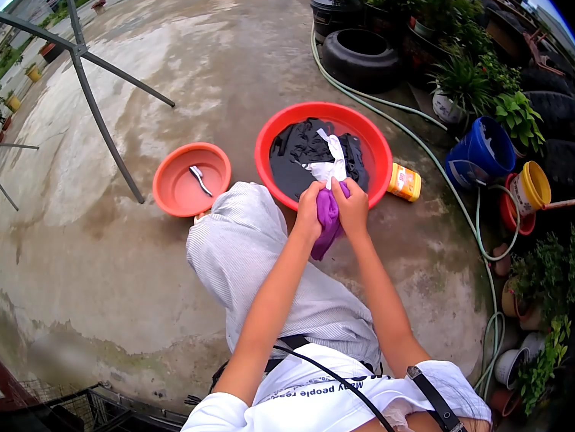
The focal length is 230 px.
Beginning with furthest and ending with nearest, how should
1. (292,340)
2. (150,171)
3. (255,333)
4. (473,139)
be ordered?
(150,171)
(473,139)
(292,340)
(255,333)

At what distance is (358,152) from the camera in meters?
1.014

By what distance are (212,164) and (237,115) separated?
0.377 metres

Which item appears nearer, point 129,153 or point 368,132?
point 368,132

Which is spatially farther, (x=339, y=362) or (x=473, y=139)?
(x=473, y=139)

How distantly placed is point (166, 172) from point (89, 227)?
636mm

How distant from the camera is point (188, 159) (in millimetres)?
1032

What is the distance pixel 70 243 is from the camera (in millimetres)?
974

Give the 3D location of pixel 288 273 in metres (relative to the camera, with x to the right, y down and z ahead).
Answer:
(0.002, 0.099, 0.393)

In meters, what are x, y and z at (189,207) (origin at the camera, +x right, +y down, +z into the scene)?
(-0.412, -0.038, 0.931)

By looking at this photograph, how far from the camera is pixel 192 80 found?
1326 mm

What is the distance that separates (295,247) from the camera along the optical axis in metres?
0.406

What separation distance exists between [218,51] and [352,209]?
1.797m

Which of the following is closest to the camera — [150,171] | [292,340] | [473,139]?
[292,340]

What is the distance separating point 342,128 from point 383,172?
31.4 cm

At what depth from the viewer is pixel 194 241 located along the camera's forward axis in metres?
0.387

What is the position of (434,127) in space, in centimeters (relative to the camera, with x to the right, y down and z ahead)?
(92.1, -53.4, 116.5)

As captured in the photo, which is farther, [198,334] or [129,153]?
[129,153]

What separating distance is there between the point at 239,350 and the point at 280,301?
108 millimetres

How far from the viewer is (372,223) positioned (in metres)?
1.013

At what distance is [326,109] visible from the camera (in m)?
1.032

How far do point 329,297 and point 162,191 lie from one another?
34.38 inches

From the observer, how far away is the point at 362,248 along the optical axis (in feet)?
1.315
